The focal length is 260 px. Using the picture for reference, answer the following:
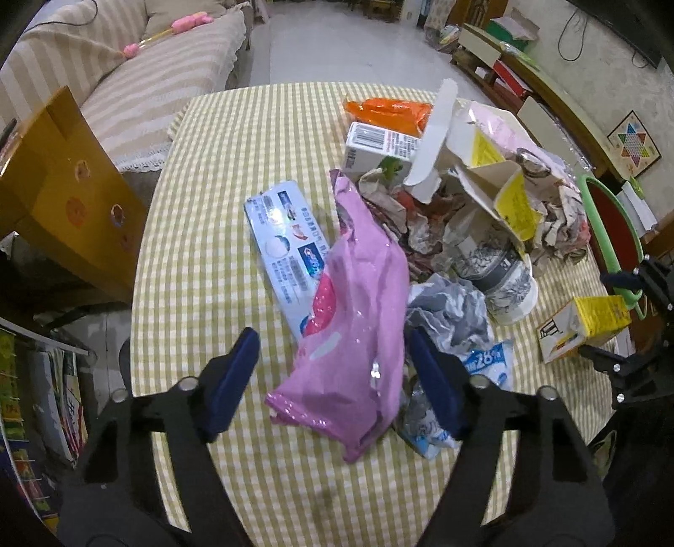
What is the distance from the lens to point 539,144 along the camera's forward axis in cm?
94.3

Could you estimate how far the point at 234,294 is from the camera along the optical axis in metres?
0.17

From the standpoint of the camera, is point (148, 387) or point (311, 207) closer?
point (148, 387)

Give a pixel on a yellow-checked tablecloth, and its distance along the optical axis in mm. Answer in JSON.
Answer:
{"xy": [236, 177], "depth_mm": 213}

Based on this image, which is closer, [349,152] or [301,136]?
[349,152]

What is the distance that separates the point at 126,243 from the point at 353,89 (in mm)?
331

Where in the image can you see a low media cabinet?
(505, 63)

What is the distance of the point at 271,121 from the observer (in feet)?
0.82

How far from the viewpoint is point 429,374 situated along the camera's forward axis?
8.3cm

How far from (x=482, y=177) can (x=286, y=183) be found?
111 millimetres

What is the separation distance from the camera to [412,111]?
0.20 meters

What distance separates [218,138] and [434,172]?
0.748 ft

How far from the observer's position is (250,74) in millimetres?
1055

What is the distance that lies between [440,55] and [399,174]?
2.23 m

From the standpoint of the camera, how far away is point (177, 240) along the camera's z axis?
0.18 metres

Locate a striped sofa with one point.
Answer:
[139,80]

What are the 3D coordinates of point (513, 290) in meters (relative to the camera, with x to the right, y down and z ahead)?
(0.122, 0.018, 0.148)

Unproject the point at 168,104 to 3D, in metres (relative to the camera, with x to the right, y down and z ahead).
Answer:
(-0.319, -0.303, 0.344)

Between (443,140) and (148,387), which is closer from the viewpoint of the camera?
(443,140)

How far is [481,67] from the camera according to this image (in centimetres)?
113.9
